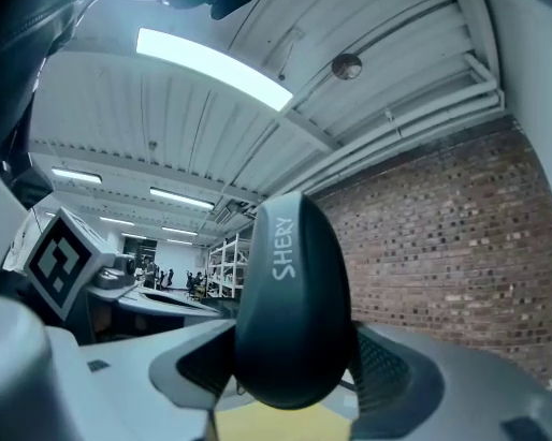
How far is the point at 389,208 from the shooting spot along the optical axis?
4.642 ft

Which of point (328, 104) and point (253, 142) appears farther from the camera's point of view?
point (253, 142)

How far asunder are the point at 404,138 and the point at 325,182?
1.11 m

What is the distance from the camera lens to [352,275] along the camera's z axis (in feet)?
5.18

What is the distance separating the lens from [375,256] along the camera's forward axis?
141.8 cm

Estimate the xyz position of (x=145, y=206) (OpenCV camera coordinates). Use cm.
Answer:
(-329.6, -42.6, 362.1)

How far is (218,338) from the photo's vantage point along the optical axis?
2.58 inches

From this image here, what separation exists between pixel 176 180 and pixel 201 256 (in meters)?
3.08

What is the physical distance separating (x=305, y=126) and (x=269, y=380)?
6.259 ft

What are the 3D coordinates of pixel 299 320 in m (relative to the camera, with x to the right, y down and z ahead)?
(0.009, 0.042, 0.061)

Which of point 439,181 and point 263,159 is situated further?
point 263,159

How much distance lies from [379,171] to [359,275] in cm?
118.6

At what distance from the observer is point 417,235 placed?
3.683ft

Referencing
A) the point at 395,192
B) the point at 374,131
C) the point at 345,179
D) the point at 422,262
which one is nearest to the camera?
the point at 422,262

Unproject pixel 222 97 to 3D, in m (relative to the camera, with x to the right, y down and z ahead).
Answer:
(-0.554, -1.253, 1.454)

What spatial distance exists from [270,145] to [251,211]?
149.1cm

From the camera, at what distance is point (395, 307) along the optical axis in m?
1.10

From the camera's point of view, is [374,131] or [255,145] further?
[255,145]

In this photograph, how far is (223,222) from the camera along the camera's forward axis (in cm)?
413.3

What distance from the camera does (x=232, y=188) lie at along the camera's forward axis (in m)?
3.05

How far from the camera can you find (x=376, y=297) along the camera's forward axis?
1284mm

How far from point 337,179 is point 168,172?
2.68 metres

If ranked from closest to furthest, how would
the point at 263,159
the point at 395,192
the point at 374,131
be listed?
the point at 374,131, the point at 395,192, the point at 263,159
